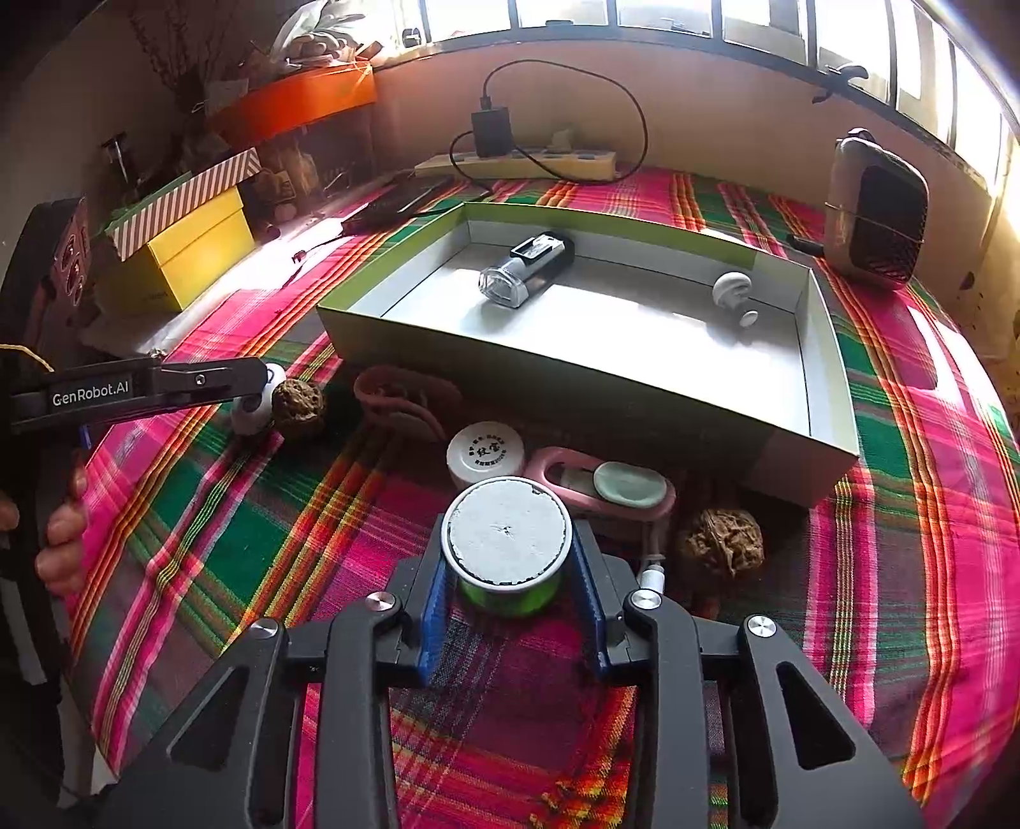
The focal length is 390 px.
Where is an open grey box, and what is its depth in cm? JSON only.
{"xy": [574, 396], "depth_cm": 13.9}
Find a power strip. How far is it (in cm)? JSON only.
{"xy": [517, 166], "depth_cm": 39.7}
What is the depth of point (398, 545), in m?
0.13
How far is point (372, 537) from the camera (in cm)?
13.5
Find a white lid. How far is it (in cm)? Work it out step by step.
Location: (507, 533)
Endpoints: (440, 535), (571, 535)
Span in the image = 571 − 440 = 131 px
True span ≈ 3.4 cm
Depth = focal length × true span ÷ span in the image = 390 × 3.4 ÷ 131 = 10.1 cm
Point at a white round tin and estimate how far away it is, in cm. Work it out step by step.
Location: (486, 453)
Endpoints: (446, 461), (523, 442)
Span in the image = √((523 − 446)² + (461 − 442)²) = 79 px
True span ≈ 2.7 cm
Depth = focal length × true span ÷ span in the image = 390 × 2.7 ÷ 79 = 13.3 cm
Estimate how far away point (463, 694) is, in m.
0.10
